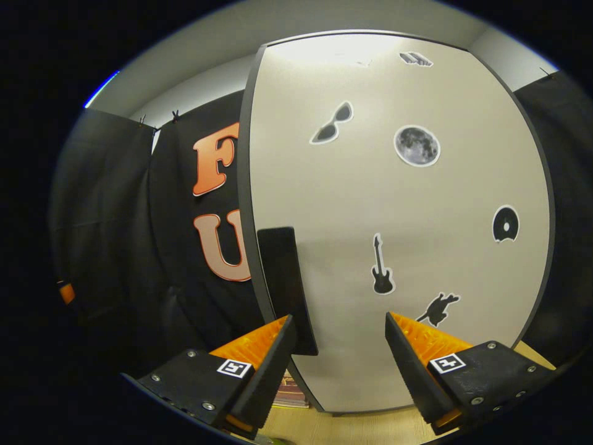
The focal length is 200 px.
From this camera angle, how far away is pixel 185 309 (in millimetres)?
908

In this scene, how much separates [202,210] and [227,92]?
0.844 metres

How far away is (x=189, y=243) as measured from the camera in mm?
1000

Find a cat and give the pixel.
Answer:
(440, 307)

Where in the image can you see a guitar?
(382,274)

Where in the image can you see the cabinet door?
(396,222)

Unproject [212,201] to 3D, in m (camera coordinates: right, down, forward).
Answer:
(-0.433, -0.122, 0.945)

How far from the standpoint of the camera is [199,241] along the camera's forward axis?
991 mm

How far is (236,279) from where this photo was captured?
96.0cm

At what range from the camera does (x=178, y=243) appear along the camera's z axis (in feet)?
3.263

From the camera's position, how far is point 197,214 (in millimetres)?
974

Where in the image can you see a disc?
(505, 224)

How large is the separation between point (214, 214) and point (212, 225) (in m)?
0.065

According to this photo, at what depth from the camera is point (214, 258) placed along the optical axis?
0.972 meters

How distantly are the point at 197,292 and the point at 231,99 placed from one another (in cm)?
129.6

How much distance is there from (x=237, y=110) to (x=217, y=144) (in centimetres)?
25.7

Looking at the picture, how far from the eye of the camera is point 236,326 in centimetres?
102.7

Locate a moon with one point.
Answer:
(416,146)

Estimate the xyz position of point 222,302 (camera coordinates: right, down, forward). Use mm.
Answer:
(-457, 514, 1014)
